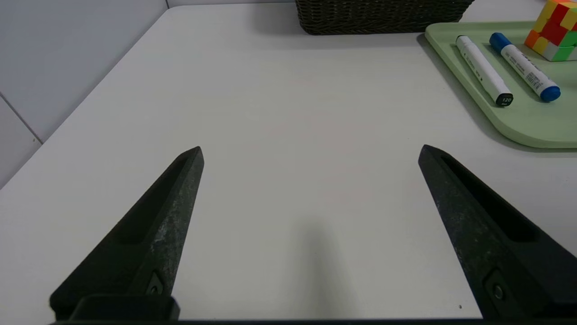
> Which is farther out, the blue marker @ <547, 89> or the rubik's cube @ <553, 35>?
the rubik's cube
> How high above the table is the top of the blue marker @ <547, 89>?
1.7 cm
